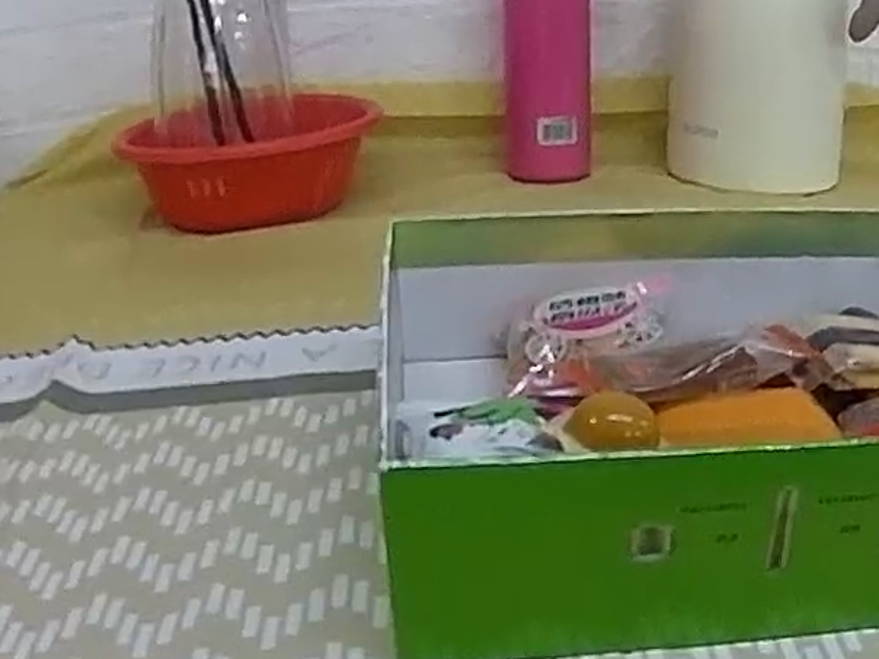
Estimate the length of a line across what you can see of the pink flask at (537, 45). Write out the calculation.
Real size ≈ 6.4 cm
Endpoints: (501, 44), (591, 47)
Apparent size = √((591 − 501)² + (47 − 44)²) = 90 px
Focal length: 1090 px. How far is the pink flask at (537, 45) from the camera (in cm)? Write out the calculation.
Depth = focal length × real size / apparent size = 1090 × 6.4 / 90 = 77.5 cm
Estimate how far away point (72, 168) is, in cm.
76.7
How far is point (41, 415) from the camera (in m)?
0.442
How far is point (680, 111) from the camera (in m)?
0.758
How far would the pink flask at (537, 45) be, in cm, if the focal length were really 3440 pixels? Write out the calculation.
Depth = focal length × real size / apparent size = 3440 × 6.4 / 90 = 244.6 cm
